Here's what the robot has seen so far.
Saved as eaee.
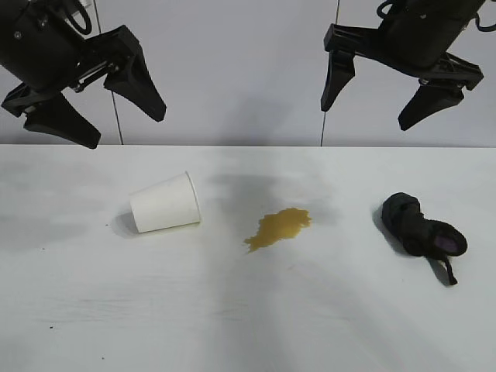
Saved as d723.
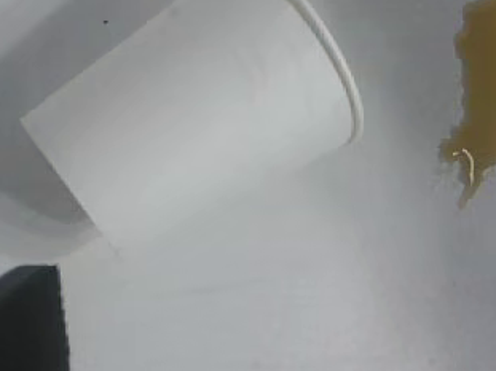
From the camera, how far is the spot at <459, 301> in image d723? Maybe 31.4 centimeters.
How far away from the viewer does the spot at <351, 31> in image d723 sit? It's about 29.9 centimeters away.
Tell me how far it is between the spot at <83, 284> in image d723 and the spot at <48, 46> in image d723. Around 7.4 centimeters, point to point.
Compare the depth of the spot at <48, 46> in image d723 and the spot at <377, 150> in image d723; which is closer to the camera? That's the spot at <48, 46> in image d723.
